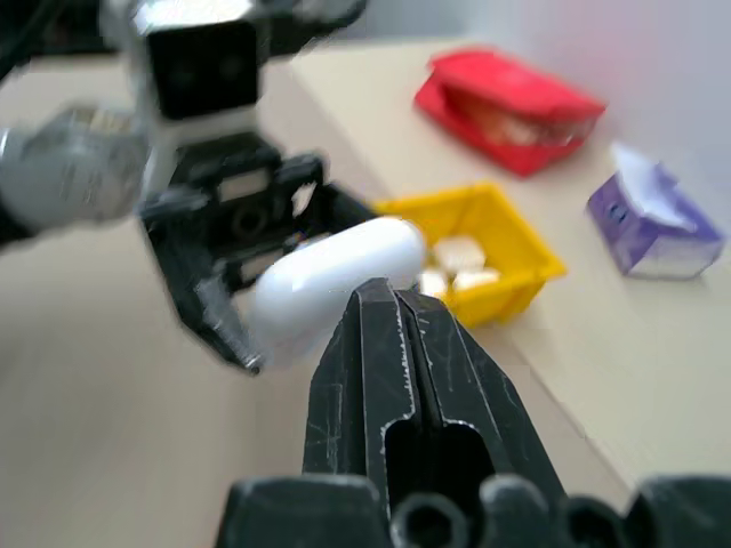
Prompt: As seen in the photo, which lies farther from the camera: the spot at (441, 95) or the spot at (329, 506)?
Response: the spot at (441, 95)

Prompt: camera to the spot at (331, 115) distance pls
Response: 0.600 m

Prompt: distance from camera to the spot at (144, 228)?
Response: 0.156 m

